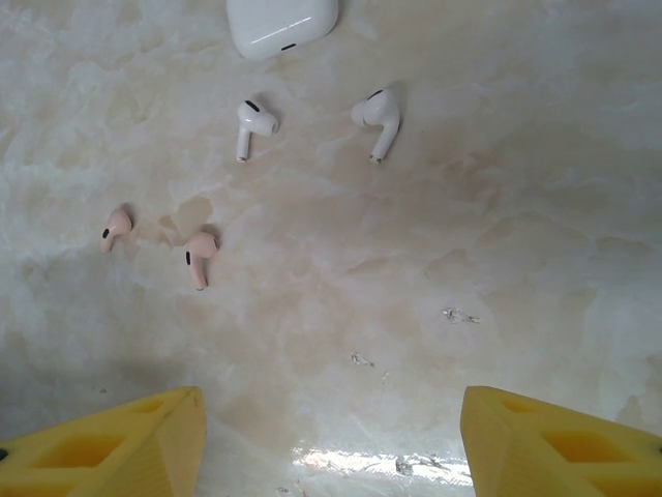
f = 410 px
Q: Could you figure out which of the spot at (359,442) and the spot at (41,359) is farther away?
A: spot at (41,359)
Q: Estimate the true distance between the spot at (210,79) and the closed white case at (281,23). Measure in centimeters.
A: 6
Q: Please report the distance between the lens and the spot at (231,290). Measure in centimeters.
A: 23
Q: Tell me how far it is between the spot at (359,442) and the spot at (539,272). Measure in centimeters.
A: 12
Q: I'm wondering how far the spot at (606,25) is from the spot at (231,290). Measure in centimeters.
A: 22
Q: Okay, the closed white case at (281,23) versus the spot at (210,79): which one's closer to the camera?
A: closed white case at (281,23)
Q: The spot at (41,359) to the spot at (476,326), how far in centimeters?
A: 29
Q: Can you tell how far the spot at (539,272) is from the camera in centimeters?
A: 17
